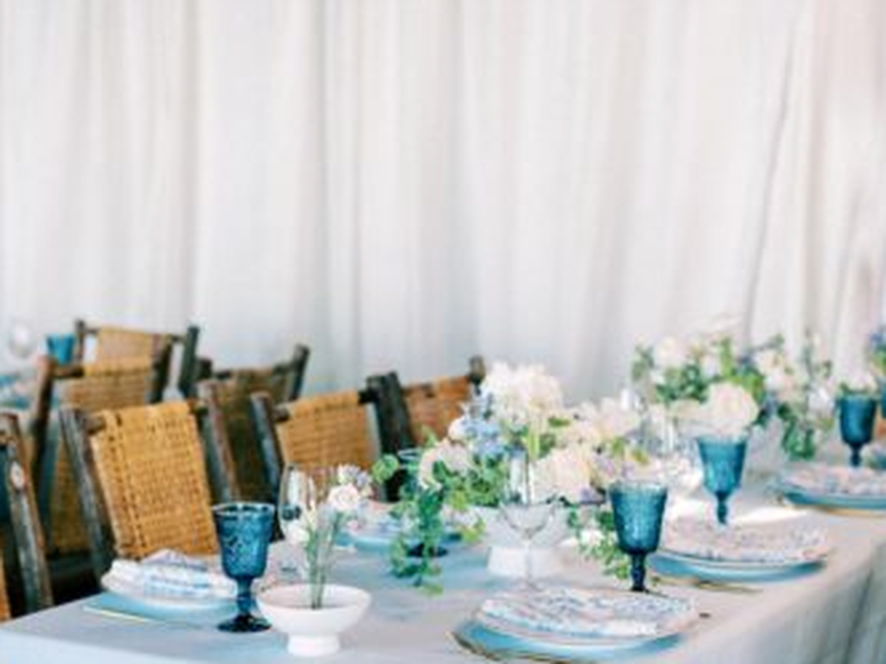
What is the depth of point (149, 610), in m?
2.635
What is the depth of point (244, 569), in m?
2.535
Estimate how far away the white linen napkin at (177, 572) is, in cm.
269.5
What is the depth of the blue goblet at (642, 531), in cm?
269.7
